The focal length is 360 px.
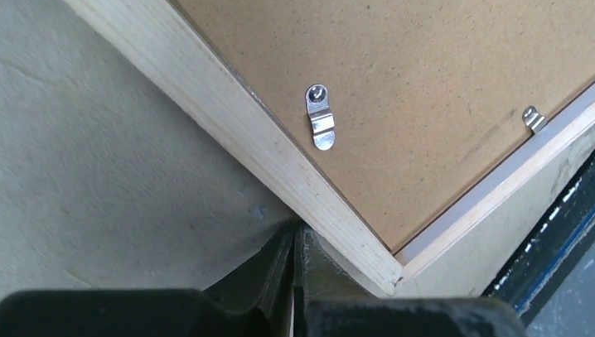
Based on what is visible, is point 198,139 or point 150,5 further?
point 198,139

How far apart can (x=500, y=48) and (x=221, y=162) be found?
5.29 inches

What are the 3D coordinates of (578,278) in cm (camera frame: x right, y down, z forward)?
(29.7, 11.7, 35.9)

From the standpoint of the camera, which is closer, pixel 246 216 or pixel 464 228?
pixel 246 216

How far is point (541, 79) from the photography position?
181 mm

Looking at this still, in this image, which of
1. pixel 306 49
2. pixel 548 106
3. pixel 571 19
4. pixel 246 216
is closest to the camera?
pixel 306 49

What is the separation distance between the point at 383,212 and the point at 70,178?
12.4 centimetres

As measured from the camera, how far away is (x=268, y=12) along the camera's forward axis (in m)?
0.107

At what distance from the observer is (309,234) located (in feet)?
0.403

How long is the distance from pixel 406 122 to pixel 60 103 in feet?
0.400

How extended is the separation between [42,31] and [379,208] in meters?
0.136

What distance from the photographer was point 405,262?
0.588 ft

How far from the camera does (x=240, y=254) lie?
0.475 feet

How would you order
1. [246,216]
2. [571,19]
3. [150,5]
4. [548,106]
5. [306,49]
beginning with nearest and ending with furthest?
1. [150,5]
2. [306,49]
3. [246,216]
4. [571,19]
5. [548,106]

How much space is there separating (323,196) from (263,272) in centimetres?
5.1

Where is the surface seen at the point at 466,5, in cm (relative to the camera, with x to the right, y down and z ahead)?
(6.7, -6.5, 13.8)

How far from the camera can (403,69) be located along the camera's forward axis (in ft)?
0.452

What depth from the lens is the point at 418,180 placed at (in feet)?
0.554

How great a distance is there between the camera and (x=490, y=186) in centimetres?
19.0

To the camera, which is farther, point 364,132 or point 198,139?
point 364,132

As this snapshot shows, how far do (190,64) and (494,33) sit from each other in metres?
0.132

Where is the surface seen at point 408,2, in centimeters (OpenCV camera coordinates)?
(4.0, -6.0, 12.6)

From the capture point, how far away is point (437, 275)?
229 mm
